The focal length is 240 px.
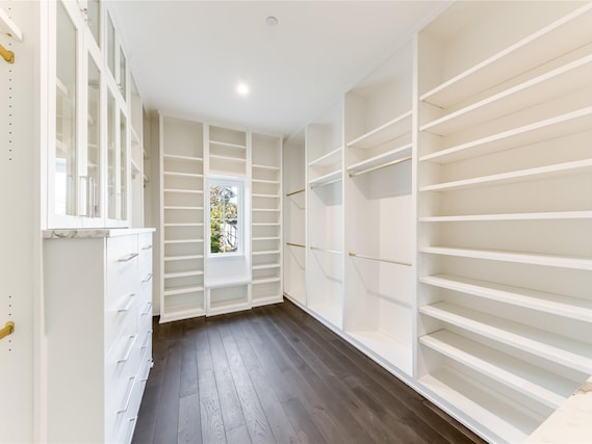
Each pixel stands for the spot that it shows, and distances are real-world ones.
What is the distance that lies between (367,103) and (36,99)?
105 inches

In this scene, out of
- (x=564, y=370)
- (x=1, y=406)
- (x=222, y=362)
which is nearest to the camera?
(x=1, y=406)

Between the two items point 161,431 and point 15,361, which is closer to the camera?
point 15,361

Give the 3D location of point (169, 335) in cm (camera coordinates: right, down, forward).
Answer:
(-144, 129, 282)

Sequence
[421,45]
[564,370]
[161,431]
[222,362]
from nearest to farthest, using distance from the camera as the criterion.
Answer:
[564,370], [161,431], [421,45], [222,362]

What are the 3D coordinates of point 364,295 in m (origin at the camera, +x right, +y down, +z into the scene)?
(0.77, 0.82, 2.65)

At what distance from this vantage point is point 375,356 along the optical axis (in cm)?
220

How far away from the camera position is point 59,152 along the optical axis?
41.7 inches

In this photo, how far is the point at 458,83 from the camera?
5.04ft

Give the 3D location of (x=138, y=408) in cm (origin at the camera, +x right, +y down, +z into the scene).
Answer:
(-102, 122, 162)

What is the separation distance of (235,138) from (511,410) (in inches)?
162

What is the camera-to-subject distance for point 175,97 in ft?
9.34

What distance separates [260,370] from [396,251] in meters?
1.67

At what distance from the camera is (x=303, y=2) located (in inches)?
62.2

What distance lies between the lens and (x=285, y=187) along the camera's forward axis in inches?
167

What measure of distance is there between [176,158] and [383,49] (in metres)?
2.84

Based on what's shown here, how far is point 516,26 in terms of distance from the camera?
4.72 feet

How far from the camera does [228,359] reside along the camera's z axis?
7.51 feet

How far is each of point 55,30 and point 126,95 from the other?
4.31 feet

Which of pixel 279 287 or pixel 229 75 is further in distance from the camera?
pixel 279 287

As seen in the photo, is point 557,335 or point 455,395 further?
point 455,395

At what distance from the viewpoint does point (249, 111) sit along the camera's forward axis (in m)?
3.14

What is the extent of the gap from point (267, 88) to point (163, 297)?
2889 millimetres
